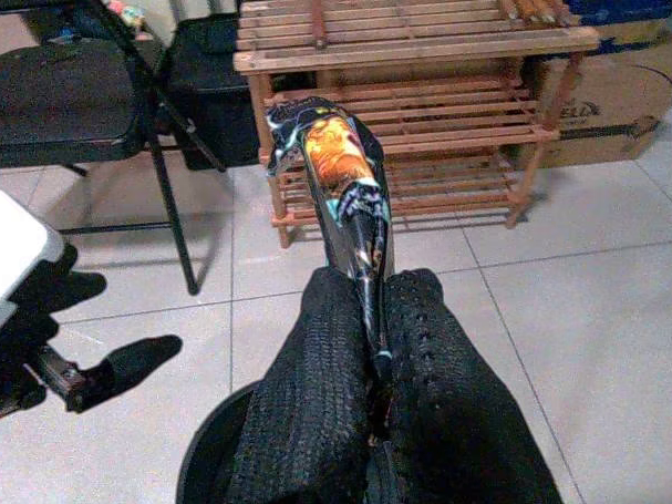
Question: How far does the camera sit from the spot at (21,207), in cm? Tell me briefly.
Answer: In this image, the depth of the spot at (21,207) is roughly 18.6 centimeters.

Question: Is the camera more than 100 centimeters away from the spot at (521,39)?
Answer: No

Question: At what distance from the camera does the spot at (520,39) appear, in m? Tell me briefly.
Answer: The depth of the spot at (520,39) is 0.745 meters.

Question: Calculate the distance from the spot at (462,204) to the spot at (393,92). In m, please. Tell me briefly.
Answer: The spot at (462,204) and the spot at (393,92) sit about 0.294 meters from each other.

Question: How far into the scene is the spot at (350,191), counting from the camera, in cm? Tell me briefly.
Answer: The estimated depth of the spot at (350,191) from the camera is 10.0 centimeters.

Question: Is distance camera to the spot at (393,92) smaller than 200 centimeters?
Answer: Yes

